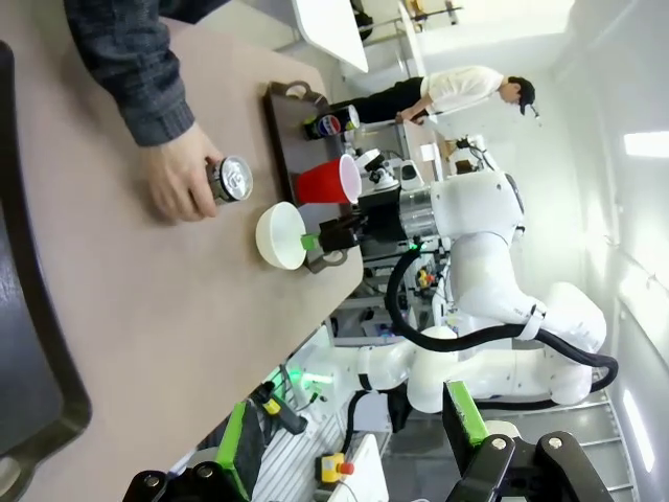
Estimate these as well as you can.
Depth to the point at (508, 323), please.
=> 0.51 m.
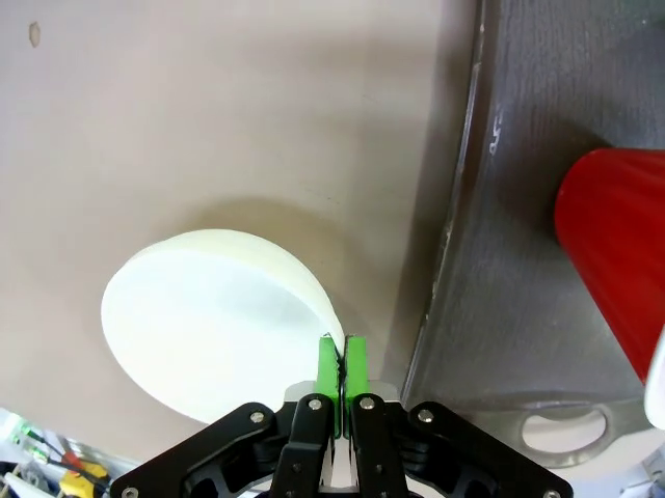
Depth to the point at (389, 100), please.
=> 0.15 m.
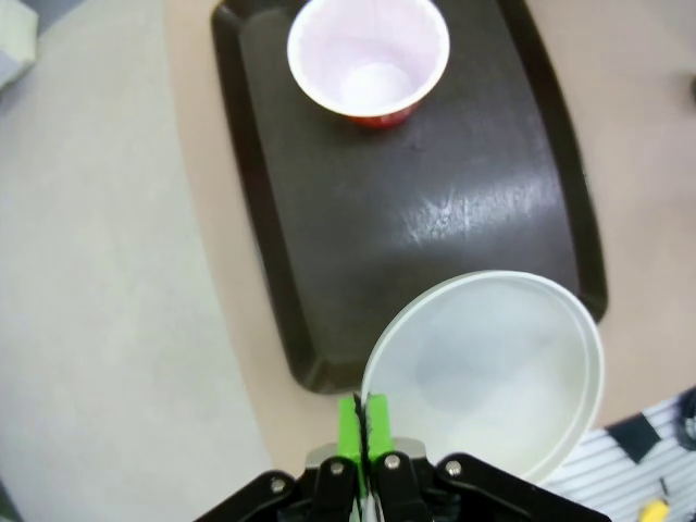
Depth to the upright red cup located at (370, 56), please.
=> 0.30 m.
